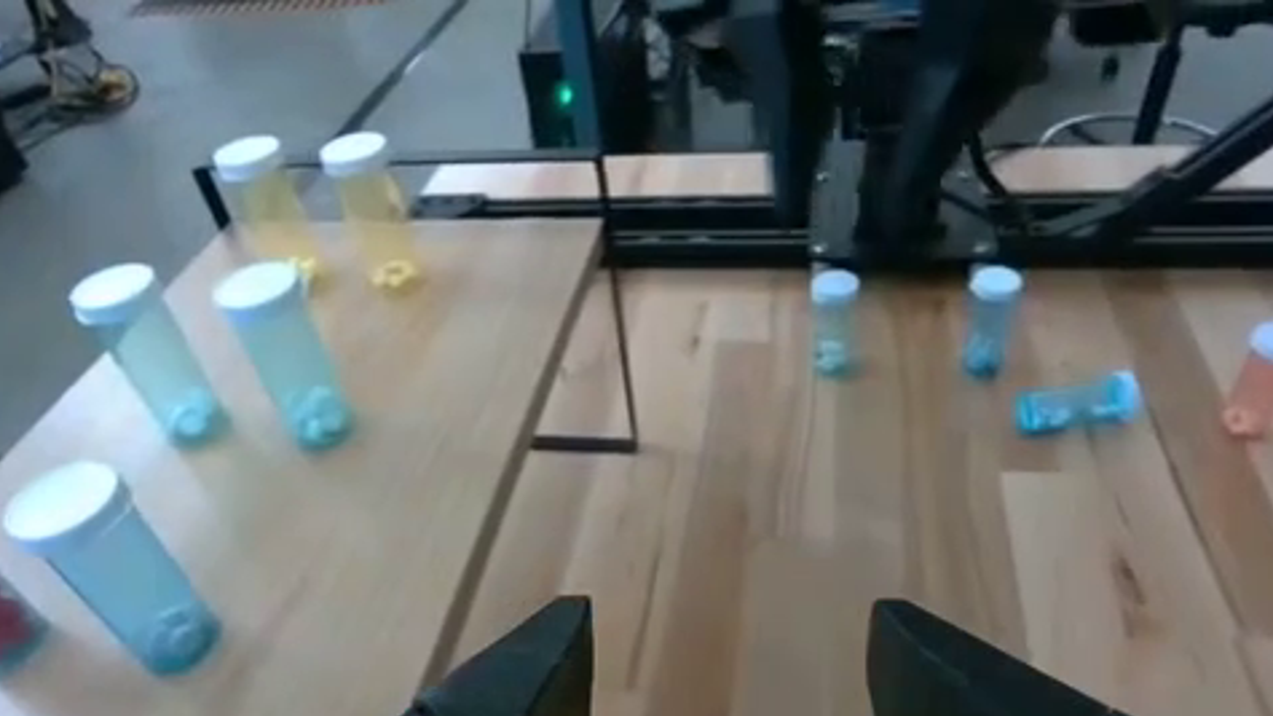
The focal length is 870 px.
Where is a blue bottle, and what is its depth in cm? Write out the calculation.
Pixel: (1105, 400)
Endpoints: (1017, 413), (1139, 394)
Span in pixels = sqrt((1139 - 1017)^2 + (413 - 394)^2) = 123 px
Actual span: about 6.7 cm
Distance = focal length * actual span / span in pixels = 870 * 6.7 / 123 = 47.4 cm
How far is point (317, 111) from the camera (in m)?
3.040
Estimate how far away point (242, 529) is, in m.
0.281
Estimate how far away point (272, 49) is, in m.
3.524
